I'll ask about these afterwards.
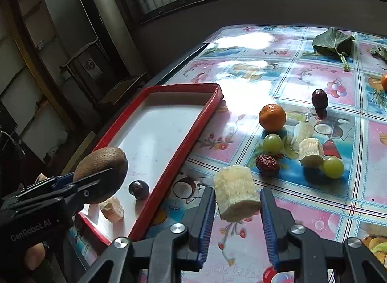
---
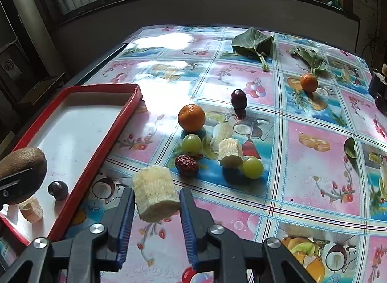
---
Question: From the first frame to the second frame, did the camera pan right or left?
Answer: Right.

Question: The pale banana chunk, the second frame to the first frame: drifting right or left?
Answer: Right.

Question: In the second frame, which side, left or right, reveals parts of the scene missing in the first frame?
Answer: Right.

